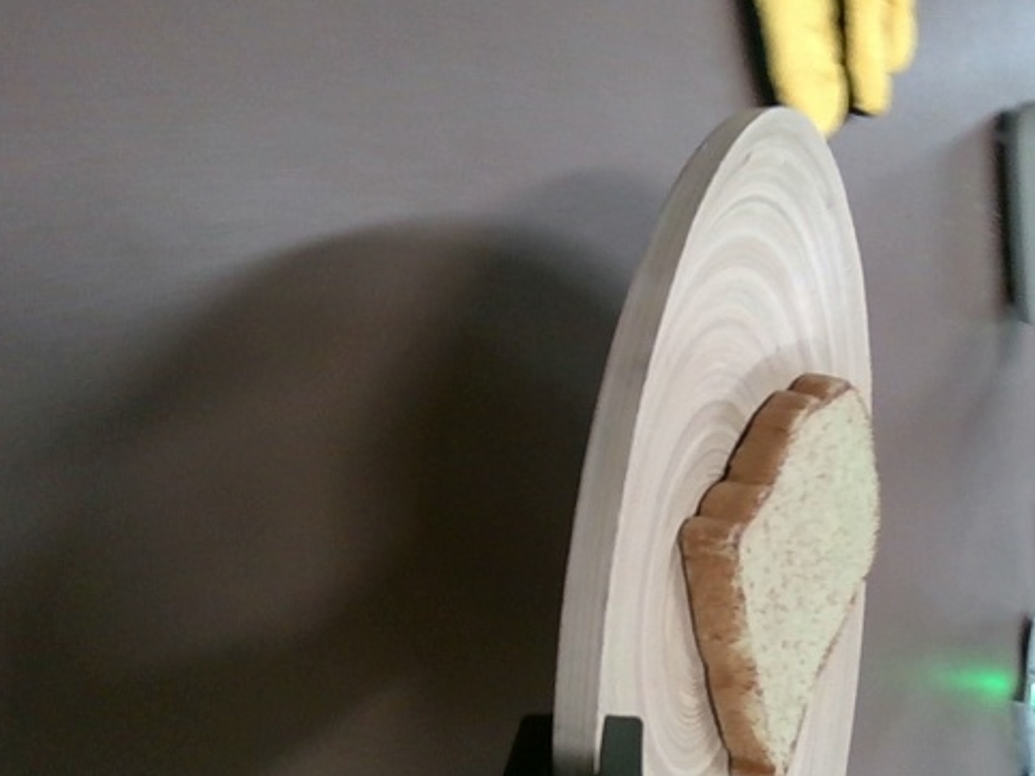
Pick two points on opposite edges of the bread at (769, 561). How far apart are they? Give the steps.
Real size ~ 12.8 cm
Edges: (712, 704), (843, 380)
Size in the image = sqrt((843 - 712)**2 + (704 - 380)**2) = 349 px
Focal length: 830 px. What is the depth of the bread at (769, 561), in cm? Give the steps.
Depth = focal length * real size / size in the image = 830 * 12.8 / 349 = 30.4 cm
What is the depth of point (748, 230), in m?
0.245
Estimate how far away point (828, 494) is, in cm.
31.6
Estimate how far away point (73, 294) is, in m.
0.166
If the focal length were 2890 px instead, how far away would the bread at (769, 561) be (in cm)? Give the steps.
Depth = focal length * real size / size in the image = 2890 * 12.8 / 349 = 106.0 cm
